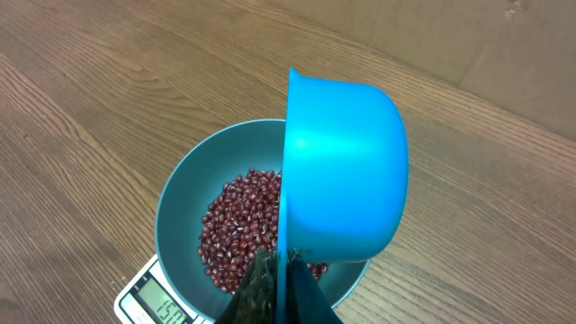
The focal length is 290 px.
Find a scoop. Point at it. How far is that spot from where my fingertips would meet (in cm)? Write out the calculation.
Where the fingertips would meet: pixel (284, 267), depth ≈ 9.5 cm
Scoop: pixel (345, 162), depth ≈ 9.3 cm
Ahead = object depth − fingertip depth = 9.3 − 9.5 = -0.2 cm
Right of the fingertips ≈ 1.9 cm
Down from the fingertips ≈ -3.4 cm
Straight-line distance = √(ahead² + right² + down²) = √((-0.2)² + 1.9² + (-3.4)²) = 3.9 cm
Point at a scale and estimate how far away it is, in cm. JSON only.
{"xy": [148, 304], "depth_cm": 26.6}
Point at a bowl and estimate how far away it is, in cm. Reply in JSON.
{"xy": [245, 147], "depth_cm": 27.9}
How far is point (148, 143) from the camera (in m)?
0.377
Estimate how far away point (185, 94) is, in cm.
41.9
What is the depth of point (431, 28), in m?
0.388
